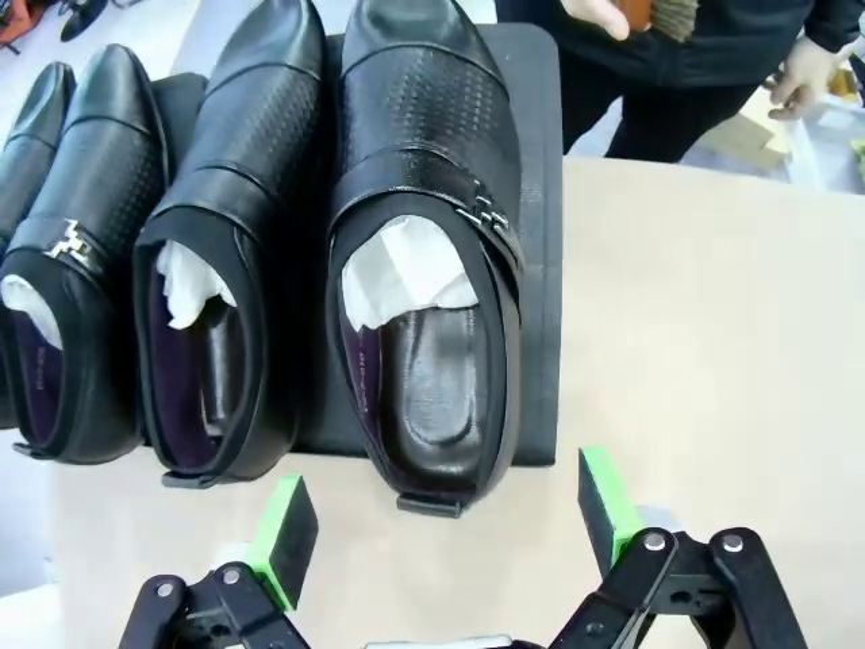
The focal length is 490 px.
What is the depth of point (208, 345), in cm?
24.4
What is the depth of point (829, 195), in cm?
32.0
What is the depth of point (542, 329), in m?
0.256
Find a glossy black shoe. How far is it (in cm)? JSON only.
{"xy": [430, 148], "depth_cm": 18.5}
